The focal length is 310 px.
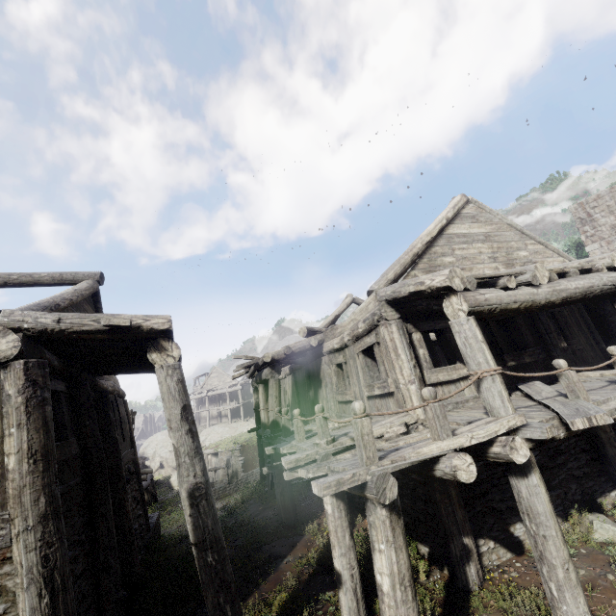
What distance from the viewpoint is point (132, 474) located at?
1126cm

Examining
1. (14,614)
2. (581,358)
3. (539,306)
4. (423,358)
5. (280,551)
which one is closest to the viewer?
(14,614)

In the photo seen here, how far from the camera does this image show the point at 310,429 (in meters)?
8.80

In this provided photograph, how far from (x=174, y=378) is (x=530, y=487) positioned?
5646 millimetres

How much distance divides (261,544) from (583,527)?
7590 millimetres

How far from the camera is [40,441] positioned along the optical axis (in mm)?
4430

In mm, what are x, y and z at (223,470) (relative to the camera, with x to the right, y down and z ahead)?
(-7267, 13995, 26578)

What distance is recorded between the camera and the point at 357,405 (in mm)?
4137

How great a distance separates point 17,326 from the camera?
480 cm

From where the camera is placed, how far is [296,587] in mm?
6191

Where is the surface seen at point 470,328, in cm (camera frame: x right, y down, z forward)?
(275, 35, 522)

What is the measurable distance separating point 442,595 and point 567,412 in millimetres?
3946

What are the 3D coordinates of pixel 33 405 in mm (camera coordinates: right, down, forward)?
(-4039, 1436, 4527)

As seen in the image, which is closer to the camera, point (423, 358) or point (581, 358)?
point (423, 358)

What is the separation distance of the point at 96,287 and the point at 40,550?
7.32 meters

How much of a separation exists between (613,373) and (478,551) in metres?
5.00

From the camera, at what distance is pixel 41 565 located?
155 inches

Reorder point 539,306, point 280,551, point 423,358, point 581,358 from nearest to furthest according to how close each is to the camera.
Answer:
point 539,306, point 423,358, point 280,551, point 581,358

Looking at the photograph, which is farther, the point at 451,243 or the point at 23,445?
the point at 451,243

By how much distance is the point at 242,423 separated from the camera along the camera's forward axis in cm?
4216

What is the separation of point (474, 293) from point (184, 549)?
11597 millimetres

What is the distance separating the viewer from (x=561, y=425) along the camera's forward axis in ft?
15.3

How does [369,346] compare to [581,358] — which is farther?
[581,358]
